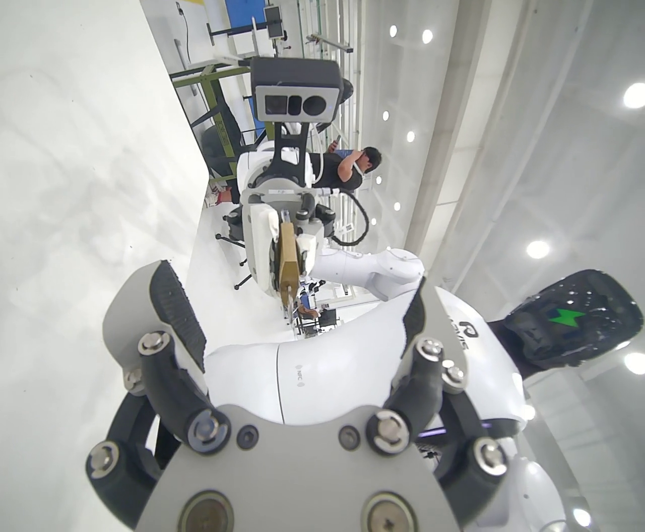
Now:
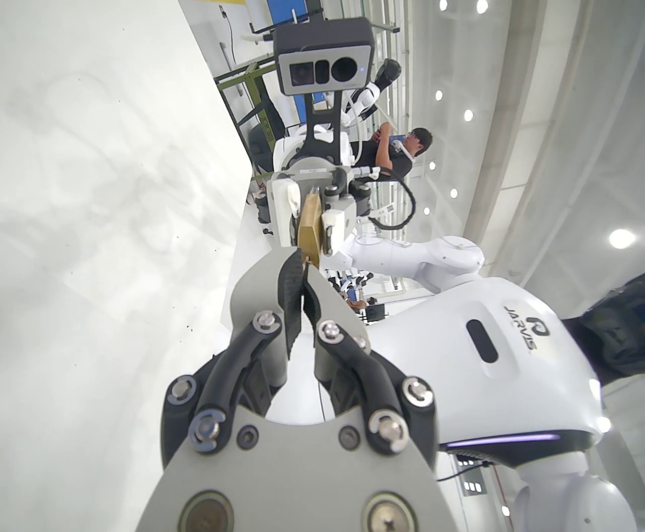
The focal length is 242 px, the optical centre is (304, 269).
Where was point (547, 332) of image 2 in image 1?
[476, 334]
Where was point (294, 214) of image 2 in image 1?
[274, 239]
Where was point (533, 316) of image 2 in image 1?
[465, 320]
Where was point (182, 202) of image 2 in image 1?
[135, 209]
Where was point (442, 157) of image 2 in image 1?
[387, 173]
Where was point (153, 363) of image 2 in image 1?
[106, 384]
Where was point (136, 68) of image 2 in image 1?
[92, 67]
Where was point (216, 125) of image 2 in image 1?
[173, 129]
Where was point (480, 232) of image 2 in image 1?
[419, 243]
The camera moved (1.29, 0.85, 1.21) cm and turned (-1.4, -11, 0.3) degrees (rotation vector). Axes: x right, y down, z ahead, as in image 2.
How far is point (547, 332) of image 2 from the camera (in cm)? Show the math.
In image 1: (476, 334)
Lens distortion: too large to triangulate
Estimated depth ≈ 32.5 cm
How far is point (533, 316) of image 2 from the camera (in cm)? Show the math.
In image 1: (465, 320)
Lens distortion: too large to triangulate
Estimated depth ≈ 34.3 cm
